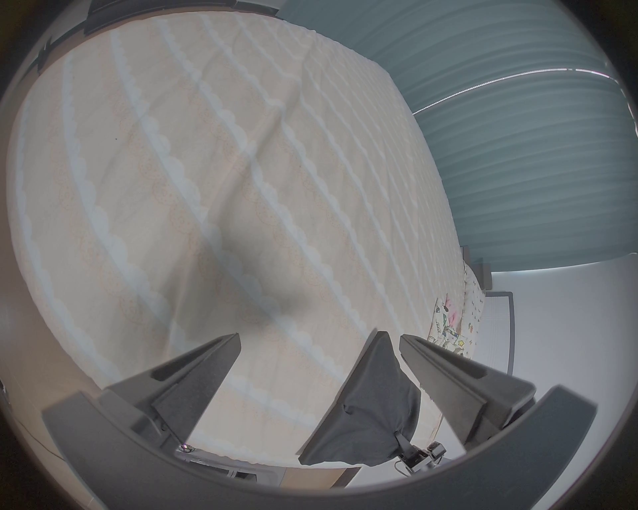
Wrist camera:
Looking through the camera, the point at (234, 131) is about 144 mm away.
Between the point at (322, 395) and the point at (209, 145), the distance is 314 mm.
The picture puts the point at (419, 216) at a depth of 459 mm.
Comparing how far the point at (322, 395) and the point at (224, 137) are from the camera, the nearer is the point at (224, 137).
Comparing how far the point at (313, 218) and the point at (209, 145) are from the camera, the farther is the point at (313, 218).
Looking through the camera, the point at (265, 201) is about 166 mm away.
